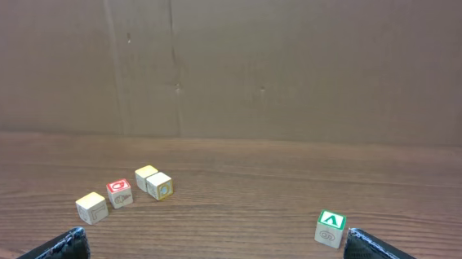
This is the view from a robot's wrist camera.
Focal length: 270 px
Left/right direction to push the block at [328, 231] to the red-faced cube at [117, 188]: left.
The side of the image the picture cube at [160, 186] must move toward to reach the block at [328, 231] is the right.
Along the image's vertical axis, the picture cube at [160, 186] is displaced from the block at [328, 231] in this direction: up.
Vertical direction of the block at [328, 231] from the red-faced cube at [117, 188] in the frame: down
